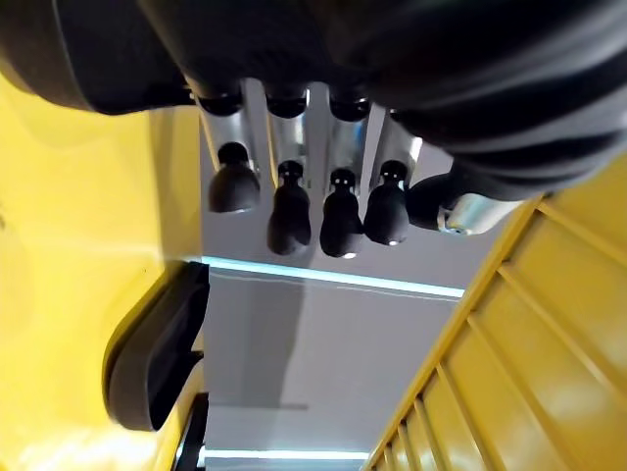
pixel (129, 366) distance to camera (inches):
12.5
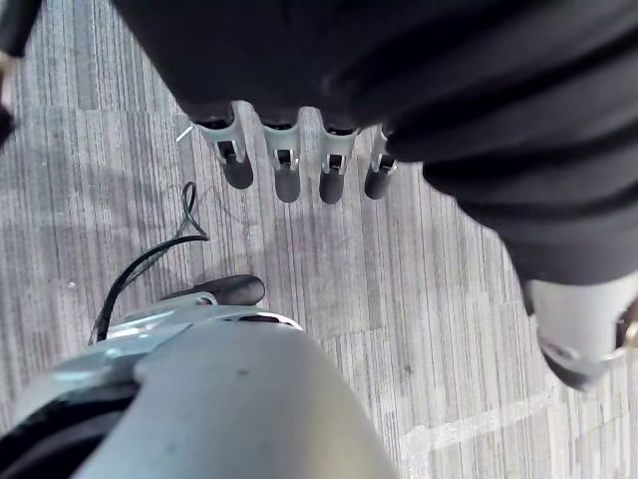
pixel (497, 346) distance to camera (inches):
33.7
